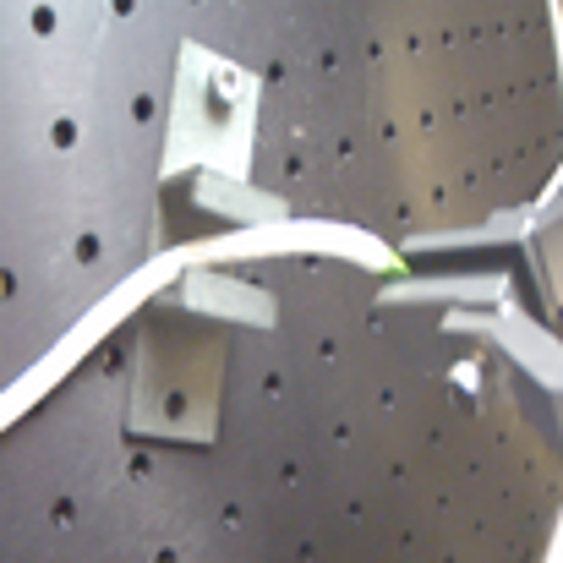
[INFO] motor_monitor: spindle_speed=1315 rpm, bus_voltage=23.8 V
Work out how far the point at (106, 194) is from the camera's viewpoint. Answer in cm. 15.3 cm.
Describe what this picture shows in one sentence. A white cable runs through a grey two-pronged bracket mounted on a board full of holes, with gripper jaws at the right.
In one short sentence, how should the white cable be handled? Hold it gently and guide it along without bending it sharply.
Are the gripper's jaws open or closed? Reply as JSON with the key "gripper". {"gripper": "open"}
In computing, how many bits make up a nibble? Four bits
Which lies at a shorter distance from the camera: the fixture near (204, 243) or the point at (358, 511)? The fixture near (204, 243).
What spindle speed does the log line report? 1315 rpm
